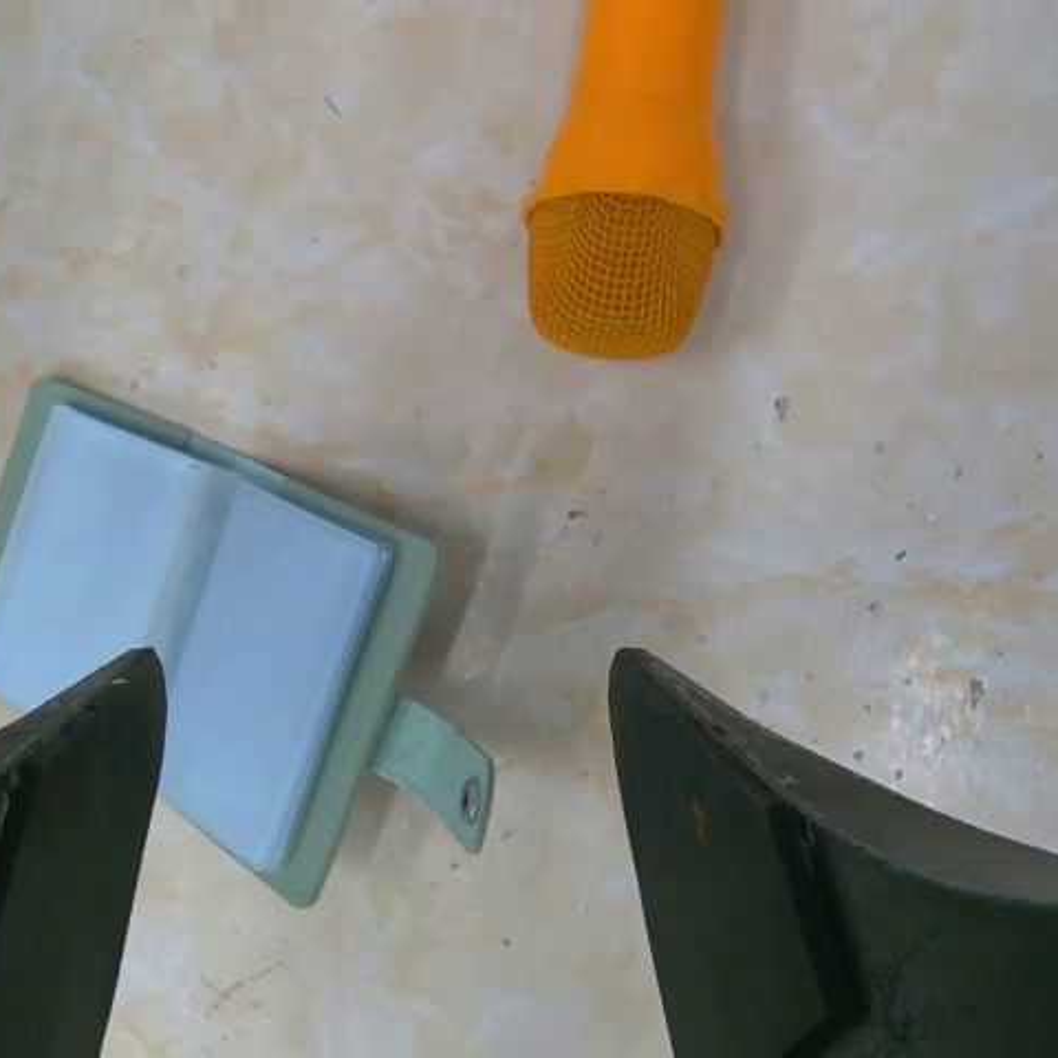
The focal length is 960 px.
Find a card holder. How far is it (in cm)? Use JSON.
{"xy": [195, 622], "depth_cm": 28.2}
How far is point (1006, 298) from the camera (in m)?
0.232
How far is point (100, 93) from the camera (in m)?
0.309
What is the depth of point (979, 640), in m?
0.233
